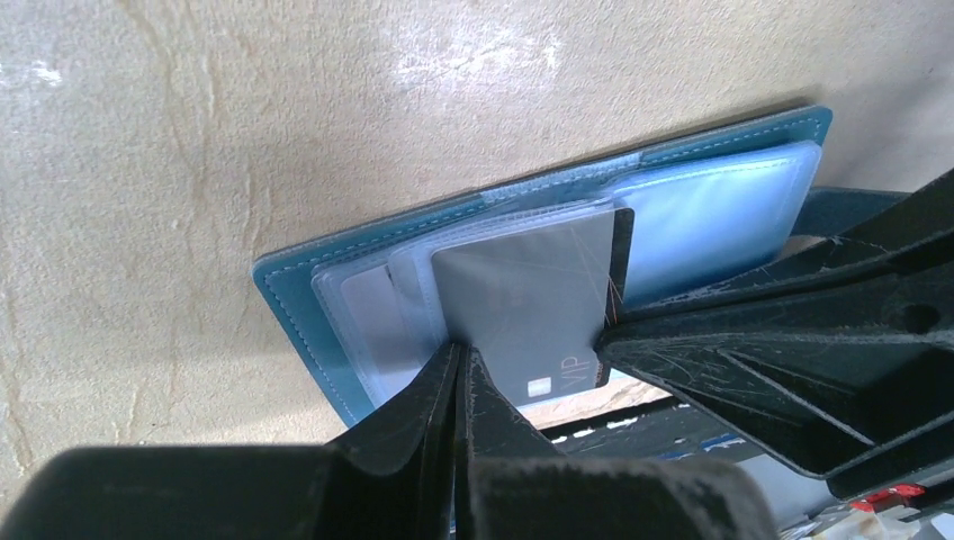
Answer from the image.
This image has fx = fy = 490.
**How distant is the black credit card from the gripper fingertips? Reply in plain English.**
Straight-line range from the fingertips to the black credit card: 3.2cm.

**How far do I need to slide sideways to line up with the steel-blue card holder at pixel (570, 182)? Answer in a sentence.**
Measured sideways from the fingers, the position of the steel-blue card holder at pixel (570, 182) is 3.0cm to the right.

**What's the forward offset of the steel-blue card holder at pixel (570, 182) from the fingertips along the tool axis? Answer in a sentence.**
In the pointing direction, the distance still to close between the jaws and the steel-blue card holder at pixel (570, 182) is 2.0cm.

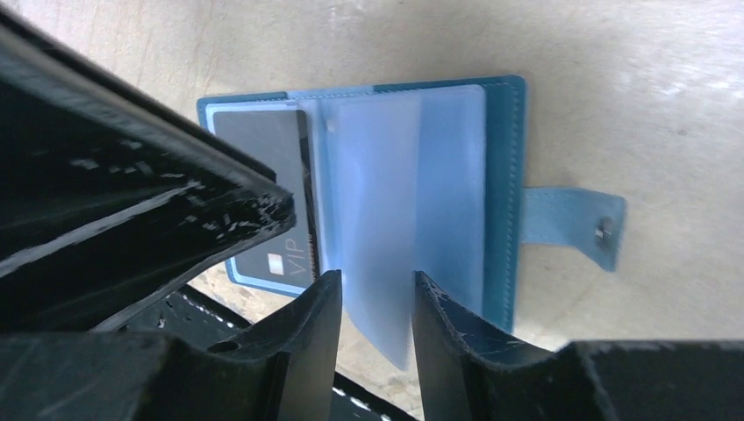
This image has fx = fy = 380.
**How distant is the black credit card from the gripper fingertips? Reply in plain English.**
Straight-line range from the fingertips to the black credit card: 8.3cm.

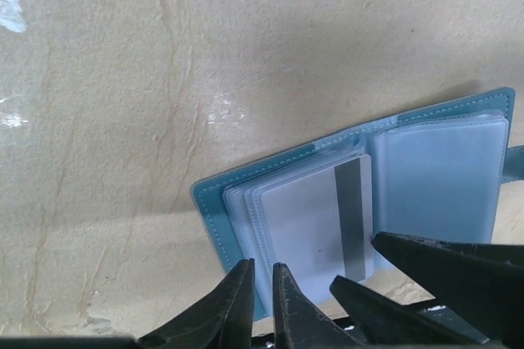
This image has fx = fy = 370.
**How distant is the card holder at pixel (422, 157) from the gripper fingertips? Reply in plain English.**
Straight-line range from the fingertips to the card holder at pixel (422, 157): 9.7cm.

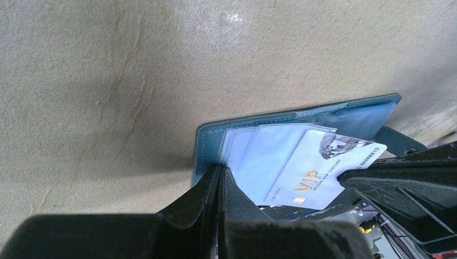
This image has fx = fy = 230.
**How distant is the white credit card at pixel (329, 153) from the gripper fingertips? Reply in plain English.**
Straight-line range from the fingertips to the white credit card at pixel (329, 153): 7.3cm.

